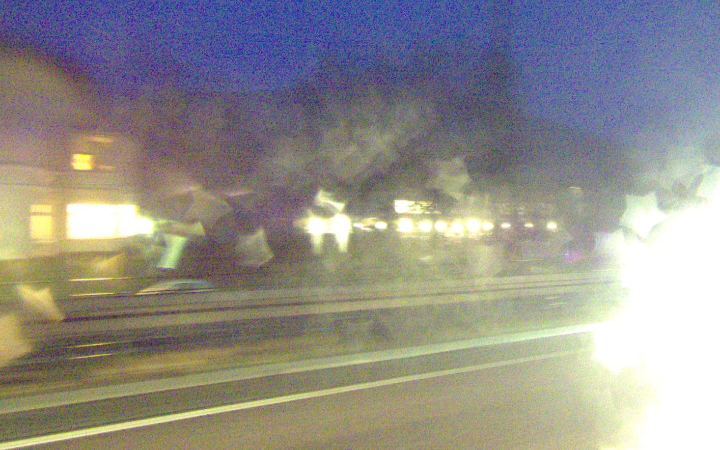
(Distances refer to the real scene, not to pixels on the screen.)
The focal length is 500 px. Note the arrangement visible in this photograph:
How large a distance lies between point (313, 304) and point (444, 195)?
3397cm

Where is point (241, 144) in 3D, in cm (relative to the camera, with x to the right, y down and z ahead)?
(-727, -483, 3201)

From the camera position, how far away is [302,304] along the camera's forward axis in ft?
18.6

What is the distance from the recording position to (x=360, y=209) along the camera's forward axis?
52.6m

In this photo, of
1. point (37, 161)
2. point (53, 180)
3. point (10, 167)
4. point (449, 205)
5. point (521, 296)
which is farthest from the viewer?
point (449, 205)

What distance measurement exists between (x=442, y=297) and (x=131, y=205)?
127ft

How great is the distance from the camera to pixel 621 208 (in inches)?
2556

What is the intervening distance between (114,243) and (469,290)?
106 feet

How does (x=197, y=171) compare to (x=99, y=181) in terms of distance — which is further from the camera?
(x=99, y=181)

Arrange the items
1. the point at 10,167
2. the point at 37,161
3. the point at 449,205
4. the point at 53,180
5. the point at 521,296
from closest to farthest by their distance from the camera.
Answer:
1. the point at 521,296
2. the point at 10,167
3. the point at 37,161
4. the point at 53,180
5. the point at 449,205

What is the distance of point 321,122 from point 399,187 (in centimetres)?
1272

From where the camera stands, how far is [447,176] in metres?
38.4

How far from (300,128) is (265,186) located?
15.1 ft

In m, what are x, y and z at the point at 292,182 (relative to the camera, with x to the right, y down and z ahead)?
(-4.41, -2.71, 33.99)

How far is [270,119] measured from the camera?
109 feet

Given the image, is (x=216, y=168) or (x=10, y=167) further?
(x=216, y=168)

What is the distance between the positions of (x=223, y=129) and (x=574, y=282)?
27176 mm

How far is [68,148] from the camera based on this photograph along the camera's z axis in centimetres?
3316

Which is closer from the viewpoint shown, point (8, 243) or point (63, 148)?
point (8, 243)

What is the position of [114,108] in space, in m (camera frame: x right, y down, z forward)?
(-13.15, -6.06, 28.57)

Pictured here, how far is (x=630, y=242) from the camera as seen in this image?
5345 cm

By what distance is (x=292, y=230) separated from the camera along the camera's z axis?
31069 mm

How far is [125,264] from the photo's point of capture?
27853mm
